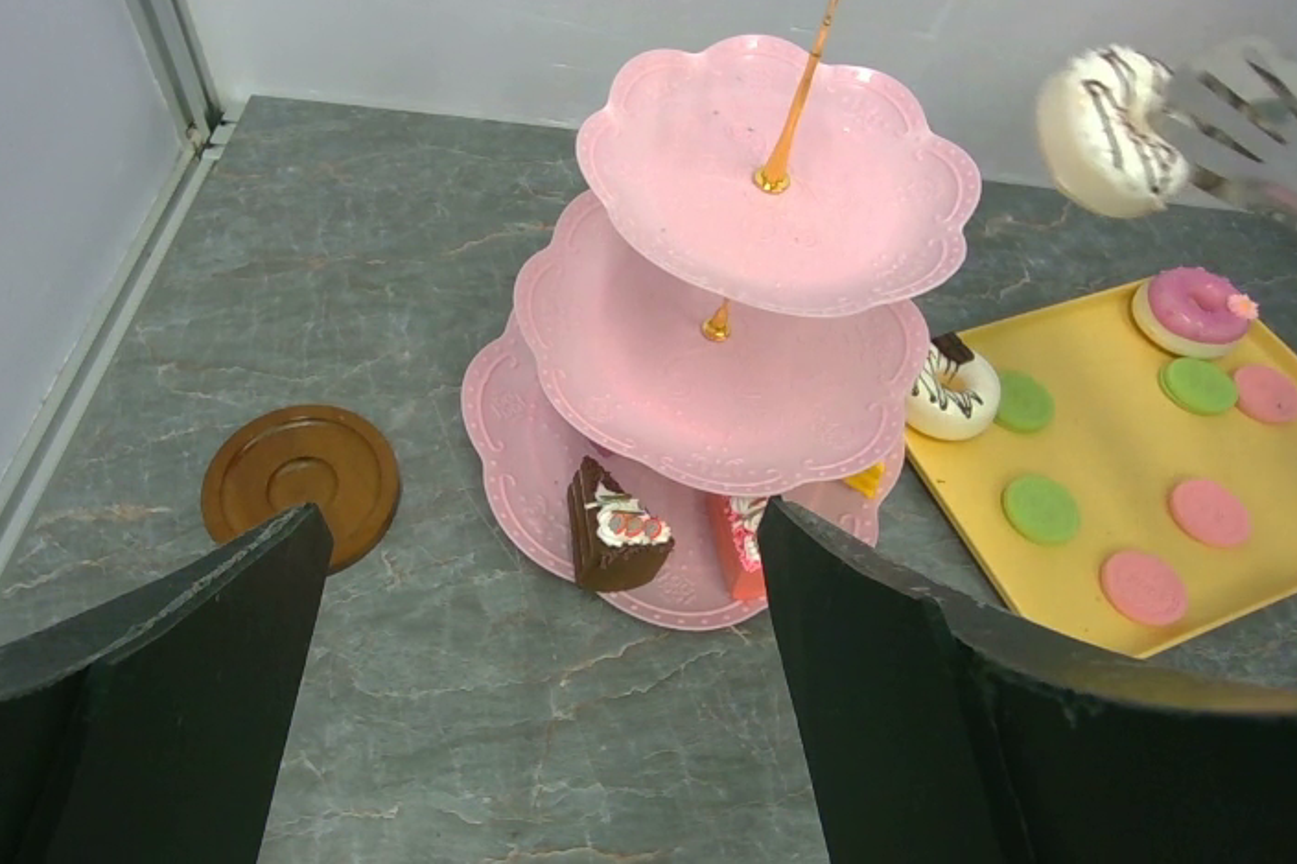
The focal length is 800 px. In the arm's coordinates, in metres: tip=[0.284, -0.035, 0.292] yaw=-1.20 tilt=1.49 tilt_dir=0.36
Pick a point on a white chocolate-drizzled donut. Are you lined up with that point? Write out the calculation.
White chocolate-drizzled donut: at (1117, 168)
Spot straight below the gripper: (513, 797)
Error right in the picture ≈ 0.233 m
Error up in the picture ≈ 0.195 m
Picture right, in the arm's axes = (cos(yaw), sin(yaw)) = (cos(-1.20), sin(-1.20)) = (0.362, -0.932)
Picture up, in the arm's axes = (-sin(yaw), cos(yaw)) = (0.932, 0.362)
Move = error right × picture right + error up × picture up = 0.233 × (0.362, -0.932) + 0.195 × (0.932, 0.362) = (0.266, -0.147) m
New position = tip + move = (0.284, -0.035) + (0.266, -0.147) = (0.550, -0.182) m
Length of the move = √(0.266² + (-0.147)²) = 0.304 m
Lined up (within 0.02 m)? 0.304 ≥ 0.02, so no
